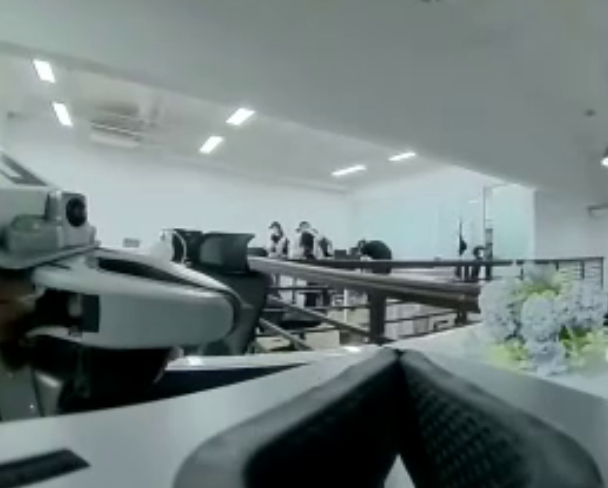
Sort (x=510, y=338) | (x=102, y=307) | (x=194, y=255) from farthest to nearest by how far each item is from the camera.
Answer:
1. (x=194, y=255)
2. (x=510, y=338)
3. (x=102, y=307)

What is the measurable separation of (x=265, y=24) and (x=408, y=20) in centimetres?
144.5

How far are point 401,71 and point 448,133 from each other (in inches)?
33.74

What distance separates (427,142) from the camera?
329.2cm

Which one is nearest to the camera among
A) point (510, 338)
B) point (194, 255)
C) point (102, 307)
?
point (102, 307)

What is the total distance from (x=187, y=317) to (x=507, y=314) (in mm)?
260

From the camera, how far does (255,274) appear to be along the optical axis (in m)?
1.412

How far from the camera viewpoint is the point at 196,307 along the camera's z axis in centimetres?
18.0

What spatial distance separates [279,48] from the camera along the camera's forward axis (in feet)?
8.449

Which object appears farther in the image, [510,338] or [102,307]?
[510,338]

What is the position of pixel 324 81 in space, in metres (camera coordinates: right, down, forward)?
(0.118, -1.333, 2.771)

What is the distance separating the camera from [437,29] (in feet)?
9.586

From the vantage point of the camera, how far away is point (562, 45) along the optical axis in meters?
2.660

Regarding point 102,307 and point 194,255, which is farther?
point 194,255

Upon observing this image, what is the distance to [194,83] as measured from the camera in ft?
7.924

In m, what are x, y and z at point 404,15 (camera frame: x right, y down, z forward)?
(0.859, -2.174, 2.851)

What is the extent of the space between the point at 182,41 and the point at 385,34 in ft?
5.818

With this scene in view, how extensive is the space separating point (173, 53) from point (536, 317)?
271.9cm

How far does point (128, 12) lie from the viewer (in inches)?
84.23

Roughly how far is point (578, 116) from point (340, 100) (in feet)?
11.855

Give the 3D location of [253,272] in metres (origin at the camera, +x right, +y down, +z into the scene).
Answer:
(-0.194, 0.109, 1.426)

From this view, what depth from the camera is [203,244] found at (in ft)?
5.183
